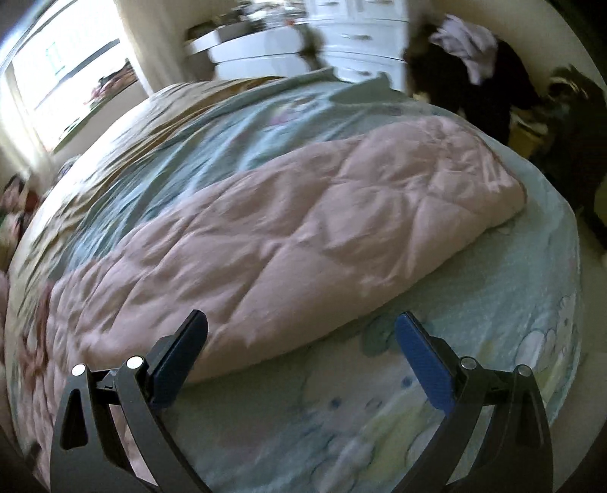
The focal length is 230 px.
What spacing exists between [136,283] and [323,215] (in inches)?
5.75

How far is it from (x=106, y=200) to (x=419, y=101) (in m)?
0.564

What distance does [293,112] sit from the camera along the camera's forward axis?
0.952ft

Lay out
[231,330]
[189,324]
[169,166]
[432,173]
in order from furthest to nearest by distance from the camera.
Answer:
[169,166] > [432,173] > [231,330] > [189,324]

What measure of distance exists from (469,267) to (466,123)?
222 mm

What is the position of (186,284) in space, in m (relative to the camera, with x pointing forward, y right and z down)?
(0.136, -0.074, 0.023)

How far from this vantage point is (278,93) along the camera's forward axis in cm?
36.0

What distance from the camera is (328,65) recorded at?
3.130 ft

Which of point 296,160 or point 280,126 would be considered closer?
point 296,160

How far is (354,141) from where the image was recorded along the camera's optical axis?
193 mm

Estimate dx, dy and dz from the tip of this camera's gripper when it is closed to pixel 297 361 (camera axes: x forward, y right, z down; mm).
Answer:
(2, -4, 32)

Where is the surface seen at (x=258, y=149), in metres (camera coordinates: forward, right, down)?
(0.264, -0.053, -0.122)

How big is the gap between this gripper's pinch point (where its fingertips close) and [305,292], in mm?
13

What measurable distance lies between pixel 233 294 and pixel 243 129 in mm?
265

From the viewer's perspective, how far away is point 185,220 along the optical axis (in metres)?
0.170

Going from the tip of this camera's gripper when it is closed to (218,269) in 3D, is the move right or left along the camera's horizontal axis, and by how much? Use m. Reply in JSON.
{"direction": "left", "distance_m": 0.053}

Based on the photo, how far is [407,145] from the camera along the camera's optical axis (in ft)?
0.567

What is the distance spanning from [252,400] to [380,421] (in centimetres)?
7.9

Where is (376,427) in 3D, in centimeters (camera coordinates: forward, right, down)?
(9.9, 4.3, 10.2)

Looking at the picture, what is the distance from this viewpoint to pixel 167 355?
0.238ft

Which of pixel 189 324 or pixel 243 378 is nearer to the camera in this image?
pixel 189 324

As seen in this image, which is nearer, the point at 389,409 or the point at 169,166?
the point at 389,409

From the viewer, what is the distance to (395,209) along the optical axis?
14.4cm

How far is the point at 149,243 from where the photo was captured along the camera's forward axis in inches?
6.41

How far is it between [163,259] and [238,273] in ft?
0.213

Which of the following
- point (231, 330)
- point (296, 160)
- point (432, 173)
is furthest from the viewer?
point (296, 160)

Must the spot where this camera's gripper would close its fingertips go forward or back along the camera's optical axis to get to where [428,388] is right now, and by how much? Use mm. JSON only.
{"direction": "back", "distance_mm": 61}
